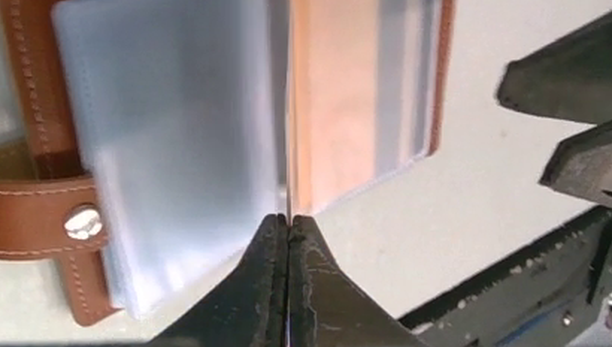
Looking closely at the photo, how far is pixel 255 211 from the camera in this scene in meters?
0.210

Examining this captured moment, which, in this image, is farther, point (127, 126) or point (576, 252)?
point (576, 252)

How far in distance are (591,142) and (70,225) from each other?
0.130 metres

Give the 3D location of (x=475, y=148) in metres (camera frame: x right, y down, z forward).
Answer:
(0.080, -0.012, 0.306)

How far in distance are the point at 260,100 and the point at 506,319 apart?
287 millimetres

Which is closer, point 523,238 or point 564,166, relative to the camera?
point 564,166

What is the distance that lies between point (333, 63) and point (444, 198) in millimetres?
124

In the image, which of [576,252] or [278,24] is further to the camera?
[576,252]

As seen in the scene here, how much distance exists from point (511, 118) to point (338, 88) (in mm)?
139

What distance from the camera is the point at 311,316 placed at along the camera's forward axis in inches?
3.40

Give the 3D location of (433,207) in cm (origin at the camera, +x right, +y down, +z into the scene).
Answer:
(6.0, 1.6, 30.3)

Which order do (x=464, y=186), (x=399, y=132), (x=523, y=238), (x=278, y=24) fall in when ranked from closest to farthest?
(x=278, y=24)
(x=399, y=132)
(x=464, y=186)
(x=523, y=238)

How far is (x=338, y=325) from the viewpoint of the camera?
83 millimetres

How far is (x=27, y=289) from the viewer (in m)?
0.179

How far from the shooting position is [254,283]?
100 mm

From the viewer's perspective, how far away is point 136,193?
0.171 meters

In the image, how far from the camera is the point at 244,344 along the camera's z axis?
7.6cm

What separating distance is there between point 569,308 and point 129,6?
1.399ft

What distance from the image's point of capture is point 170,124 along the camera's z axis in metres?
0.171

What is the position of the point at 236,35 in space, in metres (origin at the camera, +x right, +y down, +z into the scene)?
(-0.019, -0.038, 0.176)

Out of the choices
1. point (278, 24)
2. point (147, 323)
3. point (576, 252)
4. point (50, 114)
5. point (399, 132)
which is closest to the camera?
point (50, 114)

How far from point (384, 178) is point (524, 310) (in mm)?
232

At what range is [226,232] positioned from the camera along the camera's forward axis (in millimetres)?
203
